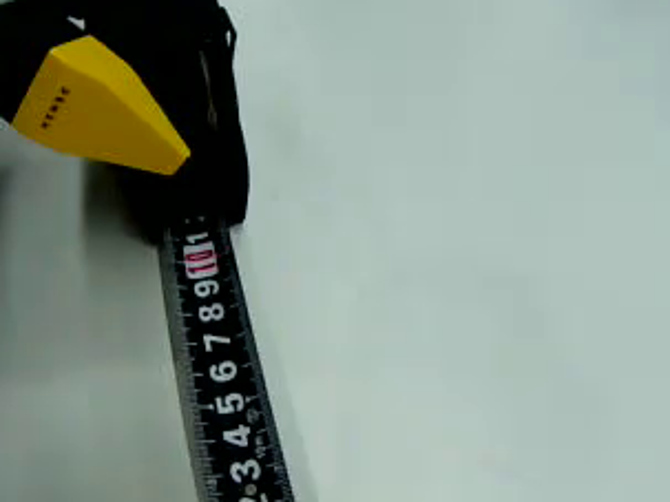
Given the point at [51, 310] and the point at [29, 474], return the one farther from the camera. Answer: The point at [51, 310].
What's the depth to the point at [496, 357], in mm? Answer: 154mm.
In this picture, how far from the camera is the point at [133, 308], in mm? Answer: 152mm.
